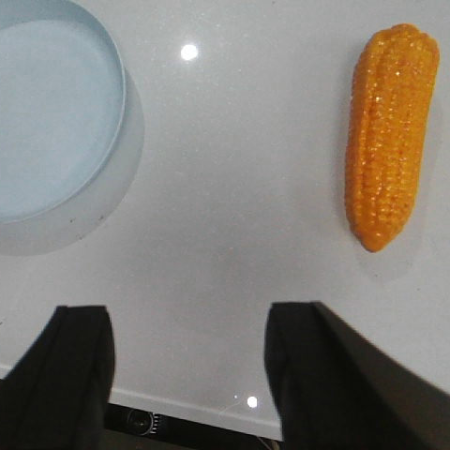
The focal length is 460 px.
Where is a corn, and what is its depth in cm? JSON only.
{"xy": [397, 67], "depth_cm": 26.7}
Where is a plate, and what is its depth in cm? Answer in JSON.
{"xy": [15, 102], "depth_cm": 36.6}
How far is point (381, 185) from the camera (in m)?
0.26
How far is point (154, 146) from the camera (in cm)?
33.5
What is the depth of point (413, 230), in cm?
28.8
